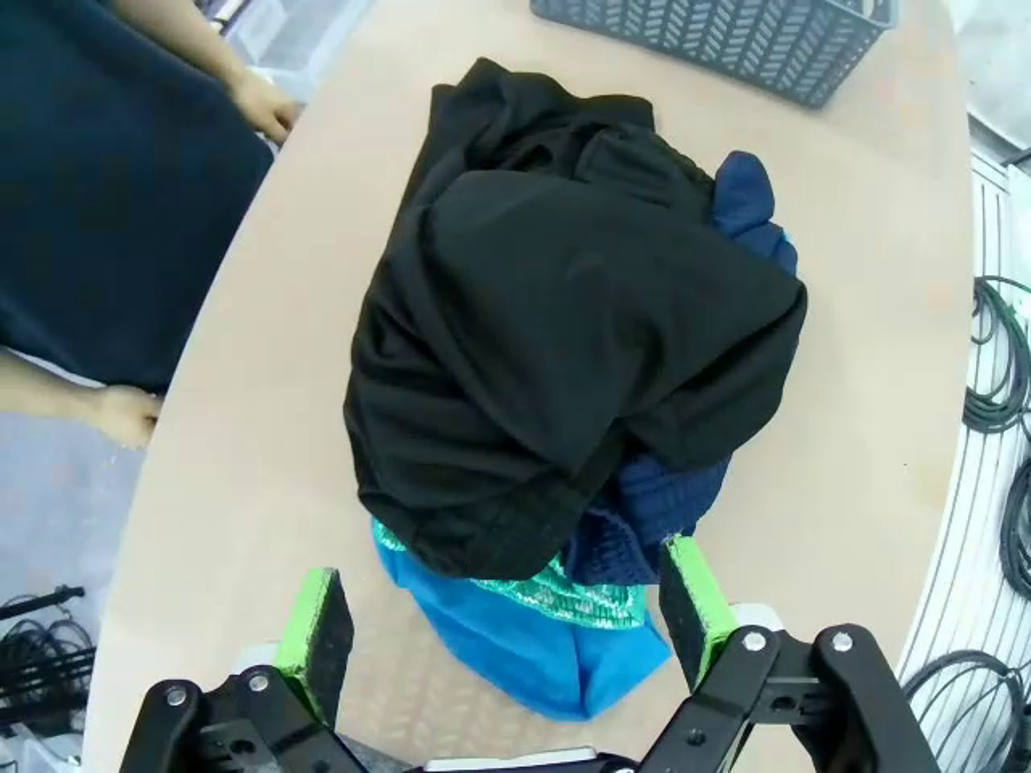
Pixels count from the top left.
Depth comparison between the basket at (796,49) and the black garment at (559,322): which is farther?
The basket
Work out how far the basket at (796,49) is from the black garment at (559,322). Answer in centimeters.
34.5 cm
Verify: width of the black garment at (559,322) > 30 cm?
No
